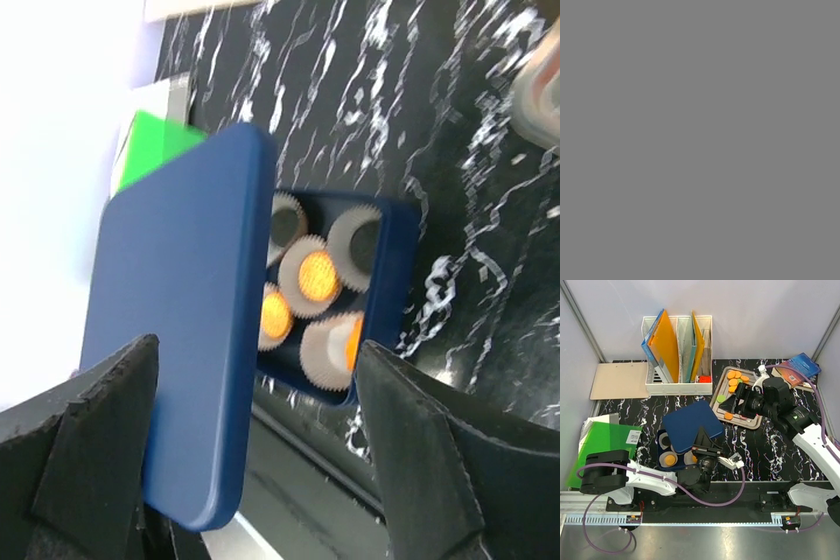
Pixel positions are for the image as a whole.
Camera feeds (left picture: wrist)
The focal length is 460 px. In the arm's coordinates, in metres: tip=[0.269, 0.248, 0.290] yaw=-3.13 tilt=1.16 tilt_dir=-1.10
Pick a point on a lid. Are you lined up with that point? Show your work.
Lid: at (183, 350)
Going straight down, the gripper lands at: (519, 333)
Offset right in the image ≈ -0.068 m
Offset up in the image ≈ -0.004 m
Image right, in the arm's axes = (cos(yaw), sin(yaw)) = (cos(-3.13), sin(-3.13)) = (-1.000, -0.012)
Image up, in the arm's axes = (-sin(yaw), cos(yaw)) = (0.012, -1.000)
Move = offset right * image right + offset up * image up = -0.068 * (-1.000, -0.012) + (-0.004) * (0.012, -1.000) = (0.068, 0.005) m
Target = tip + move = (0.269, 0.248) + (0.068, 0.005) = (0.337, 0.253) m
Distance to move = sqrt(0.068^2 + 0.005^2) = 0.068 m
Lined up (within 0.02 m)? 0.068 >= 0.02, so no
